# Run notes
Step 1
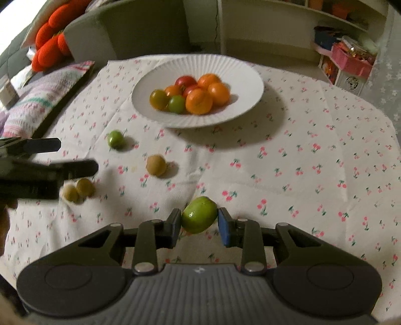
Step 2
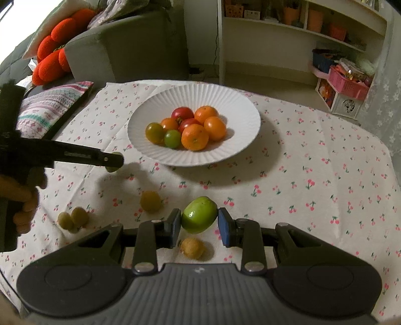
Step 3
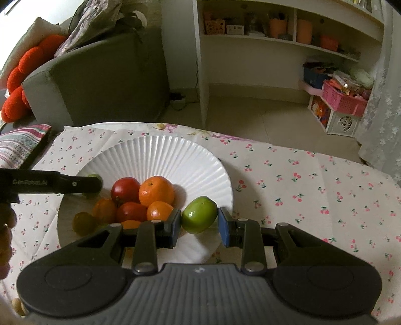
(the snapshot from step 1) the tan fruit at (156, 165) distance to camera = 221 mm.
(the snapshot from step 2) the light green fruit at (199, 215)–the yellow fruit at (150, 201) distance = 106 mm.
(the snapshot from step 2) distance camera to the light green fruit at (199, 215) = 132 mm.
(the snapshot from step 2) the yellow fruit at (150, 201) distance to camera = 219 mm.
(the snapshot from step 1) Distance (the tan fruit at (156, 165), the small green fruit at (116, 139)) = 87 mm.
